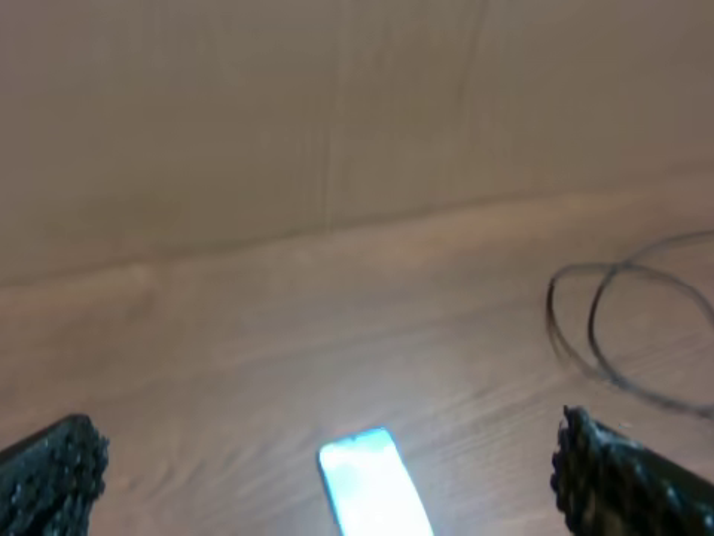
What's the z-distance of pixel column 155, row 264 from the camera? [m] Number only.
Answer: 0.587
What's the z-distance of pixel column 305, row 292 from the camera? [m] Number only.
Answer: 0.579
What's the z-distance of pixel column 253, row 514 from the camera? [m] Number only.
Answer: 0.432
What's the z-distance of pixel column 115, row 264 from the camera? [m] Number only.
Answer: 0.580
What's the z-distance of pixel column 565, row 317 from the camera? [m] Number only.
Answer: 0.585
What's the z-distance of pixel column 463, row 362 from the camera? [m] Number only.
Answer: 0.539
